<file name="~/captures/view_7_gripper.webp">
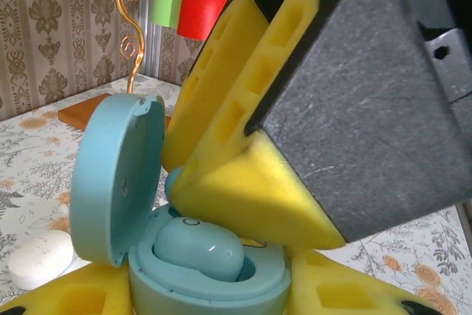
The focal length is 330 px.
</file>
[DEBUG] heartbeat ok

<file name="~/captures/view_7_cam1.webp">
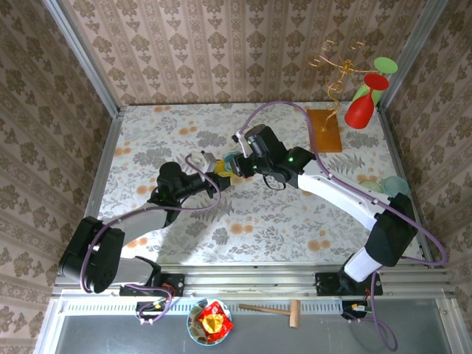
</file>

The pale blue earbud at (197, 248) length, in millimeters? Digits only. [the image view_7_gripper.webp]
20

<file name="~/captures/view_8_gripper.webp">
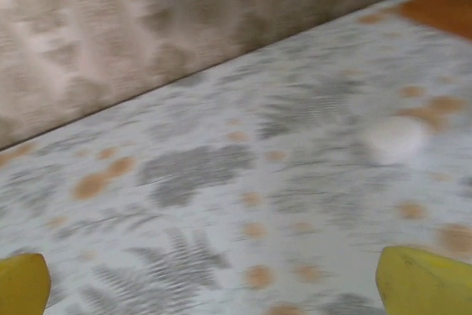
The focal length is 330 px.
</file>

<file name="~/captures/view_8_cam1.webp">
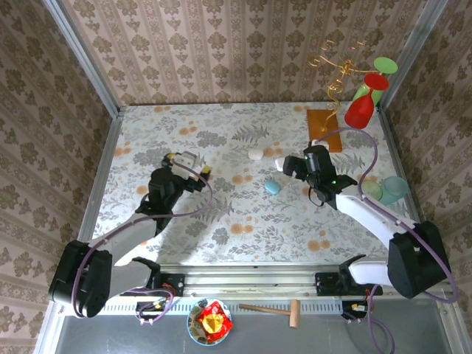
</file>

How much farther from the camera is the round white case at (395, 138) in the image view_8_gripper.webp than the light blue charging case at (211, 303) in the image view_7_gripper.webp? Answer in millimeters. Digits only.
237

